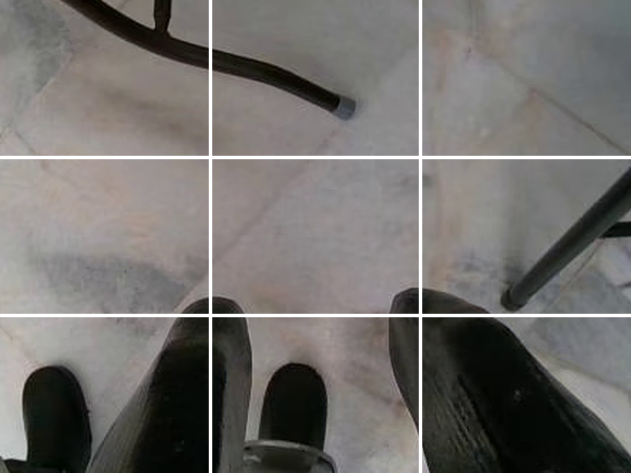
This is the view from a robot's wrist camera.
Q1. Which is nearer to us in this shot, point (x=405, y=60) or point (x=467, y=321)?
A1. point (x=467, y=321)

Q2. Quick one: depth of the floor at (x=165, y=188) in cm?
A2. around 68.5 cm

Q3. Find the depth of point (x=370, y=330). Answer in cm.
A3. around 66.0 cm

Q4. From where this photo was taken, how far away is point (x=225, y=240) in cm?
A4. around 67.5 cm

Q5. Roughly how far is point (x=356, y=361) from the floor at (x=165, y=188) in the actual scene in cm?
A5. around 30.3 cm

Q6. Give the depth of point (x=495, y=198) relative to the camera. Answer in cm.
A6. around 69.3 cm

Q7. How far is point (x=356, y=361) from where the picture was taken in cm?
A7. around 65.3 cm

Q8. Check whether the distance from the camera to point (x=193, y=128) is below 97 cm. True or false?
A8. true

